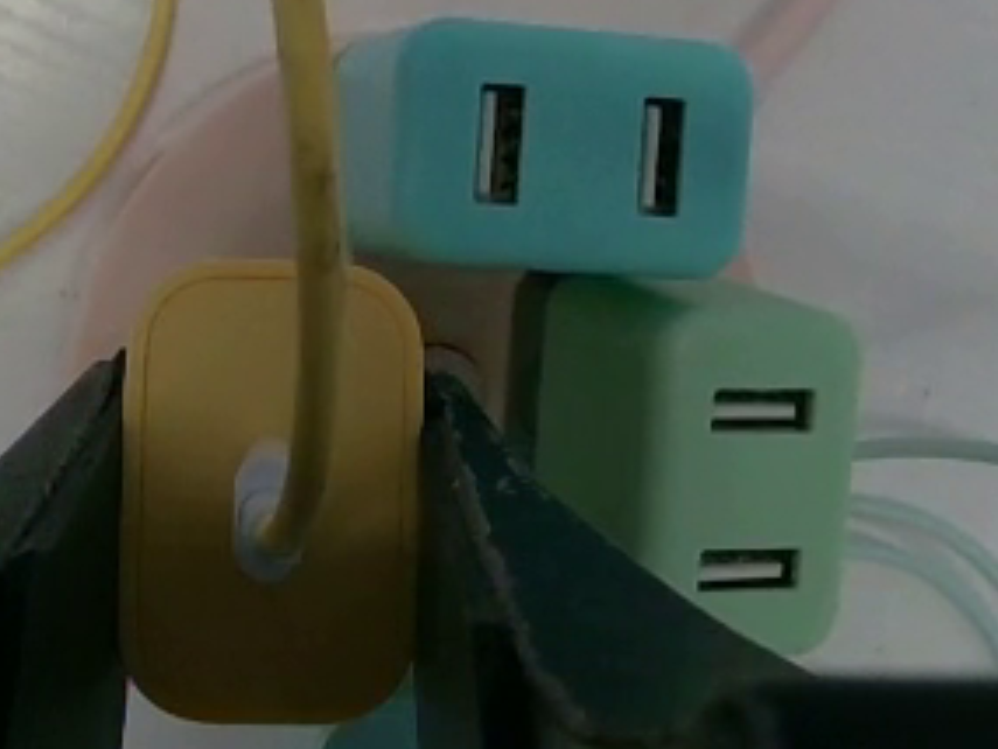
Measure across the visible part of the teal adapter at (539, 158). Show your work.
Physical size ≈ 2.5 cm
Endpoints: (532, 266), (549, 29)
Size in the image = √((549 - 532)² + (266 - 29)²) = 238 px
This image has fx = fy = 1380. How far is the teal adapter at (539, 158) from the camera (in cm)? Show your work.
Distance from the camera = focal length × physical size / size in the image = 1380 × 2.5 / 238 = 14.5 cm
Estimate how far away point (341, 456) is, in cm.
12.8
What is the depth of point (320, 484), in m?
0.125
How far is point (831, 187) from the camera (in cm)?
23.1
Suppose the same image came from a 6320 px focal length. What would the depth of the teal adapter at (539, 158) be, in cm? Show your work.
Distance from the camera = focal length × physical size / size in the image = 6320 × 2.5 / 238 = 66.4 cm
